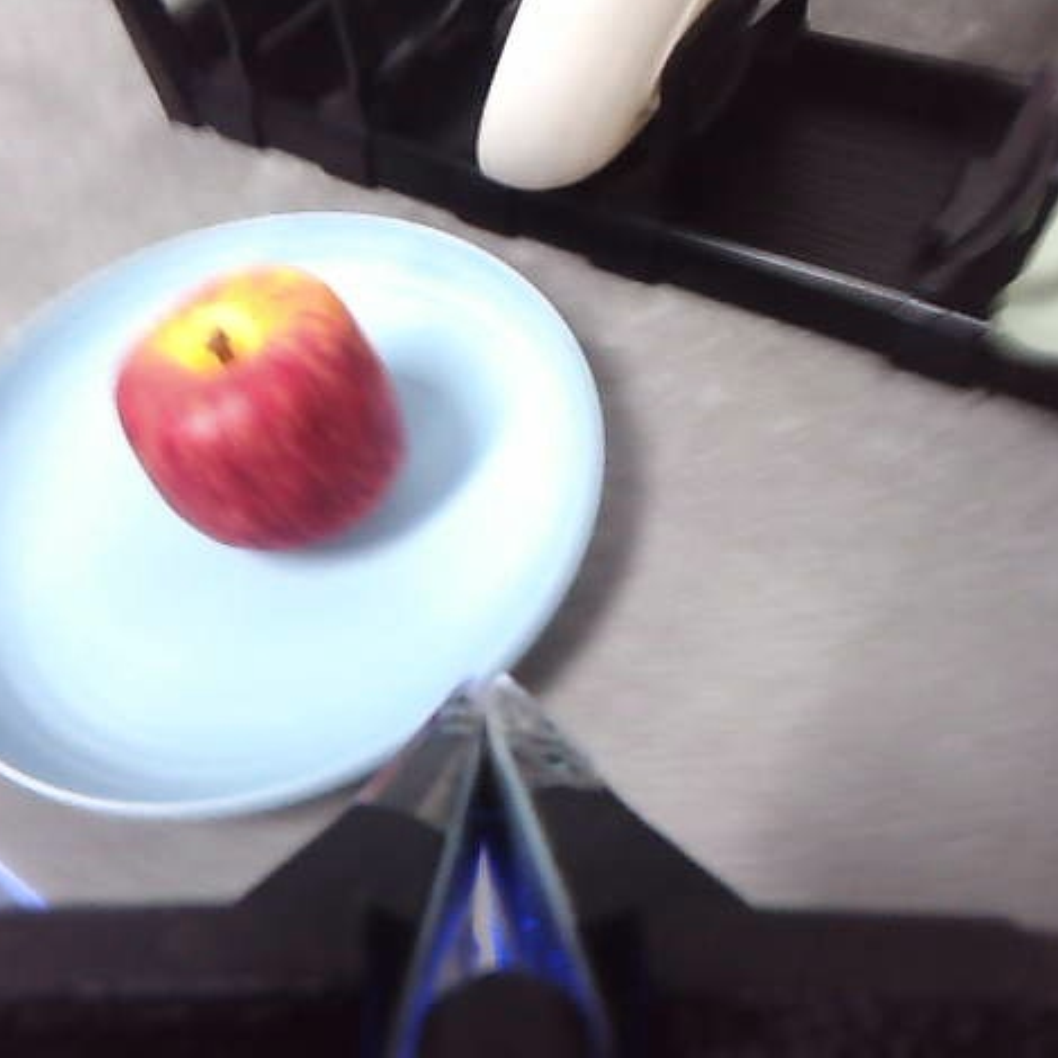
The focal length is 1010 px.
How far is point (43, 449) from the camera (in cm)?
31.7
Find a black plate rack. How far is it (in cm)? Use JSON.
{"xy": [807, 194], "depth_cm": 33.6}
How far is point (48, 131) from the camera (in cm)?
42.2
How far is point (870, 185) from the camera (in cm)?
33.4
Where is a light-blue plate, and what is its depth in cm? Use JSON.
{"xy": [41, 653], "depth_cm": 28.1}
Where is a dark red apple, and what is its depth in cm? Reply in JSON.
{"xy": [259, 404], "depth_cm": 24.0}
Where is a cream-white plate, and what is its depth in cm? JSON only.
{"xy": [593, 79], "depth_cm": 24.1}
